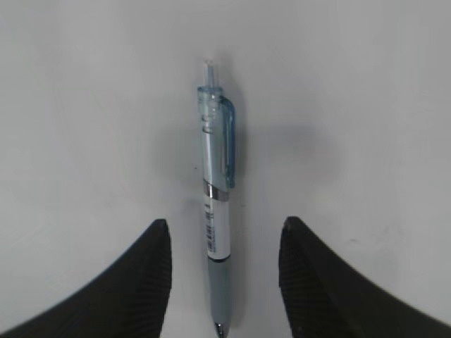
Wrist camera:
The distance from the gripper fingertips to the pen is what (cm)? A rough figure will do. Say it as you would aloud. Five centimetres
